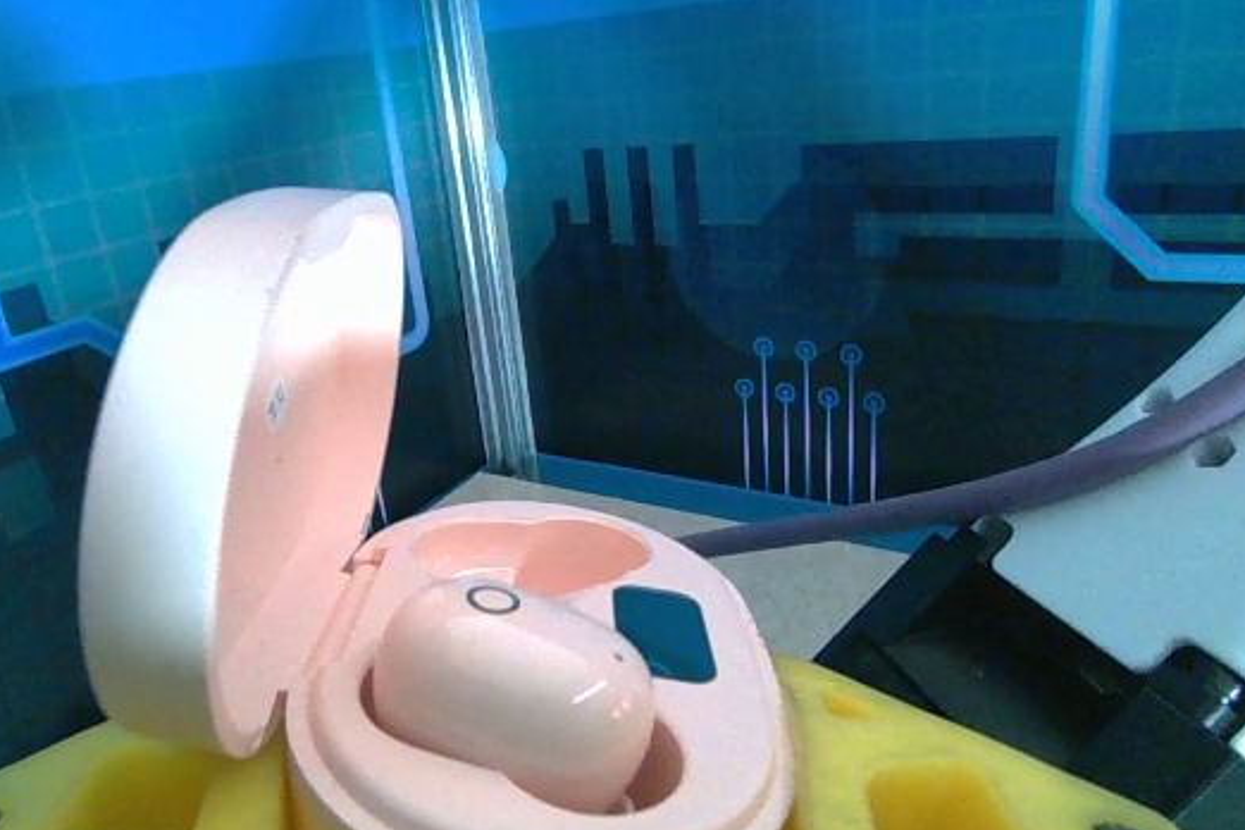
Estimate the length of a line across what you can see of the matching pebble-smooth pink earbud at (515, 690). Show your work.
True span ≈ 1.4 cm
Opposite edges: (483, 766), (554, 602)
Span in the image = √((554 − 483)² + (766 − 602)²) = 179 px
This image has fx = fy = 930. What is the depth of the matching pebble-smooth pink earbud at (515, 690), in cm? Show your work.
Depth = focal length × true span / span in the image = 930 × 1.4 / 179 = 7.3 cm
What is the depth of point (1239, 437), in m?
0.15
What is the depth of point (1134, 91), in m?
0.57
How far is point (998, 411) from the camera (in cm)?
68.3
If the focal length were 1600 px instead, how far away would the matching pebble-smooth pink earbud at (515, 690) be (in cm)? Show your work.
Depth = focal length × true span / span in the image = 1600 × 1.4 / 179 = 12.5 cm
